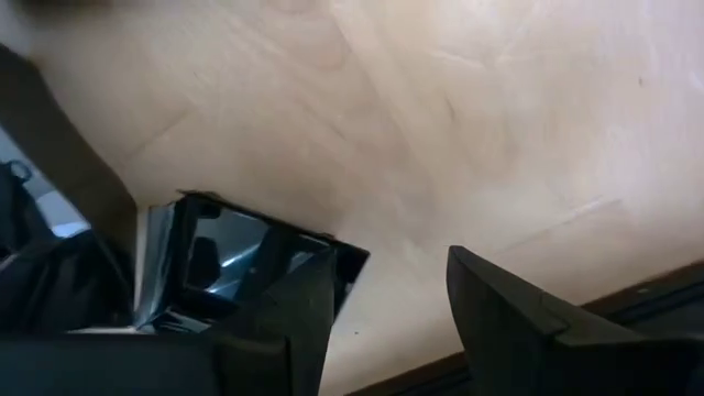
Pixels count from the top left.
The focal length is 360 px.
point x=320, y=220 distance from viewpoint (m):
0.120
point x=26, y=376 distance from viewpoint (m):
0.036
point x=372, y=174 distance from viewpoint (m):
0.111
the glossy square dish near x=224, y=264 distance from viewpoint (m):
0.120
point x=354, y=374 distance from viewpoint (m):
0.154
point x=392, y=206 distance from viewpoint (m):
0.115
